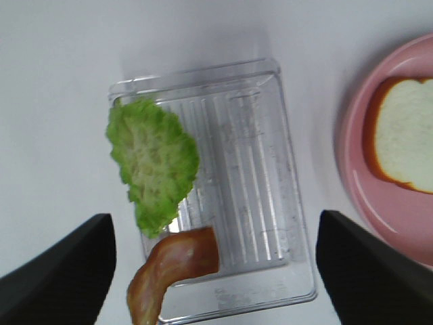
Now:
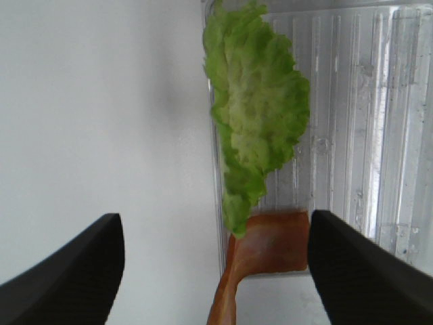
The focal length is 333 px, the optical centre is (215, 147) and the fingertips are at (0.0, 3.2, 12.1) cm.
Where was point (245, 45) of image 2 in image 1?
[147, 121]
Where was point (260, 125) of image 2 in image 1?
[166, 169]
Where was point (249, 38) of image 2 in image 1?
[149, 117]
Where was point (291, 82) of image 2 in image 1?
[183, 141]
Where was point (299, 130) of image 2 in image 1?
[194, 170]
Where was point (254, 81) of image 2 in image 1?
[157, 141]
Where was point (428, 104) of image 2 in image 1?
[274, 145]
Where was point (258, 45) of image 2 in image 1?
[157, 120]
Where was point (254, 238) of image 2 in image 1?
[177, 251]
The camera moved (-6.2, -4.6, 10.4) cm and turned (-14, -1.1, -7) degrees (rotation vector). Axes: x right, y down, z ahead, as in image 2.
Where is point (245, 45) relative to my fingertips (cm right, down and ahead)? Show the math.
Match in image 1: (147, 121)
Lens distortion: small
With the camera's turn undone = (147, 121) rotated by (14, 1.1, 7) degrees = (159, 28)
Shift in x = 159 - 245 = -86 px
Pixels from centre = 159 - 215 = -56 px
Depth = (focal length * move right - pixels from centre * move ahead) / shift = (333 * (-6.2) - (-56) * 10.4) / (-86) = (-2064.6 - (-582.4)) / (-86) = -1482.2 / (-86) = 17.2 cm
Right of the camera = (x - centre x) * depth / focal length = (245 - 215) * 17.2 / 333 = 1.5 cm
Down from the camera = (y - centre y) * depth / focal length = (45 - 147) * 17.2 / 333 = -5.3 cm
Offset = (right, down, depth) - fingertips = (1.5, -5.3, 17.2) - (0.0, 3.2, 12.1) = (1.5, -8.5, 5.1) cm
Would the fingertips close on that exact spot? no
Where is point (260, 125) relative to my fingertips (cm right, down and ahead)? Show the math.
Match in image 1: (166, 169)
Lens distortion: small
With the camera's turn undone = (166, 169) rotated by (14, 1.1, 7) degrees = (174, 81)
Shift in x = 174 - 260 = -86 px
Pixels from centre = 174 - 215 = -41 px
Depth = (focal length * move right - pixels from centre * move ahead) / shift = (333 * (-6.2) - (-41) * 10.4) / (-86) = (-2064.6 - (-426.4)) / (-86) = -1638.2 / (-86) = 19.0 cm
Right of the camera = (x - centre x) * depth / focal length = (260 - 215) * 19.0 / 333 = 2.6 cm
Down from the camera = (y - centre y) * depth / focal length = (125 - 147) * 19.0 / 333 = -1.3 cm
Offset = (right, down, depth) - fingertips = (2.6, -1.3, 19.0) - (0.0, 3.2, 12.1) = (2.6, -4.5, 6.9) cm
Would the fingertips close on that exact spot? no
